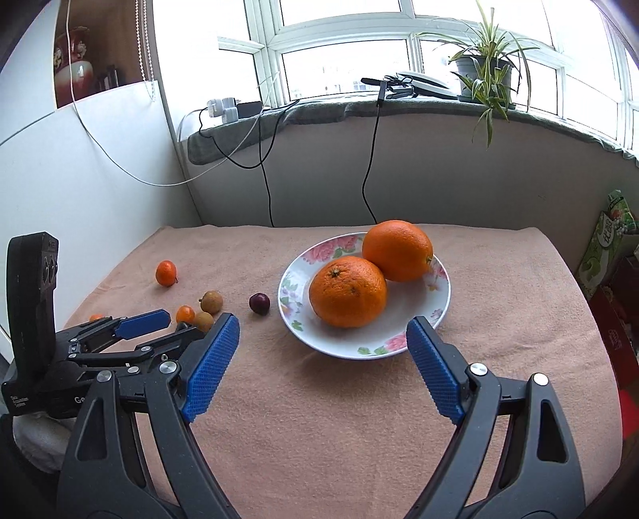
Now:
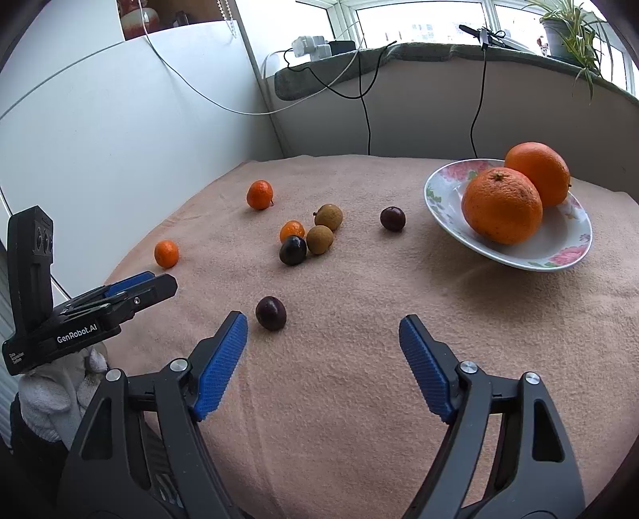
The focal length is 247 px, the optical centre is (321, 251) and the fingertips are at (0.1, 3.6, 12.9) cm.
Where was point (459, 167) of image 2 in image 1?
[325, 247]
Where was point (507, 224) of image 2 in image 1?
[340, 316]
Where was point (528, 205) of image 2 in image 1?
[360, 299]
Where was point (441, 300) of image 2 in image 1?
[282, 378]
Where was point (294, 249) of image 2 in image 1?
[183, 333]
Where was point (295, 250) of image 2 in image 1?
[184, 333]
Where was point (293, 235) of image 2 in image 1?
[183, 320]
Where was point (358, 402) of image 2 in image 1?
[223, 448]
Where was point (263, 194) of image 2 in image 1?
[167, 274]
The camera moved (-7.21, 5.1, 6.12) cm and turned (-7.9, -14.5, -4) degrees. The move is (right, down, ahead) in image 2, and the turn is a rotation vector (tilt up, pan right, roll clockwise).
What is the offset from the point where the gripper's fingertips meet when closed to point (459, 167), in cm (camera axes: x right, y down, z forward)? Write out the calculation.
Same point in image 1: (325, 247)
Lens distortion: too large to triangulate
Depth by eye ≈ 23.7 cm
Right of the camera ≈ 15.8 cm
Down from the camera ≈ -9.6 cm
From the fingertips = (right, down, depth) − fingertips = (15.8, -9.6, 23.7) − (0.1, 3.6, 12.9) = (15.7, -13.2, 10.8) cm
Between the fingers? no
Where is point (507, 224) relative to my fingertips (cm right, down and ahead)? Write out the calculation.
Same point in image 1: (340, 316)
Lens distortion: too large to triangulate
Depth by eye ≈ 14.2 cm
Right of the camera ≈ 13.7 cm
Down from the camera ≈ -2.0 cm
From the fingertips = (right, down, depth) − fingertips = (13.7, -2.0, 14.2) − (0.1, 3.6, 12.9) = (13.6, -5.6, 1.3) cm
Between the fingers? no
